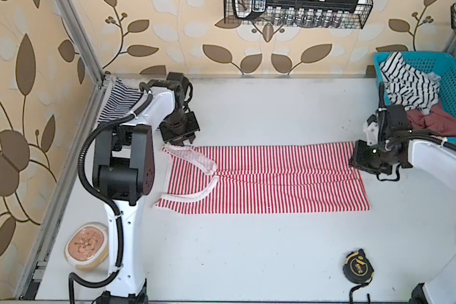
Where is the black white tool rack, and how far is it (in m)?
(295, 3), 0.857 m
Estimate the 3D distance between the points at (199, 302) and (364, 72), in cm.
90.6
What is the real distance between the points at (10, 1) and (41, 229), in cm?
58.7
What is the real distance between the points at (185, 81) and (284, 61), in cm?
42.3
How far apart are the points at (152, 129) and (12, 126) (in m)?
0.40
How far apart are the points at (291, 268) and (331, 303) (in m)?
0.11
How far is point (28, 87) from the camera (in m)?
0.89
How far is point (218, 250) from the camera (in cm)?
86.0
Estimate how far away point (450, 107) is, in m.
1.10
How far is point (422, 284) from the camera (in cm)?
67.0
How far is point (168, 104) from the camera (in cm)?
77.3
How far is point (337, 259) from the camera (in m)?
0.85
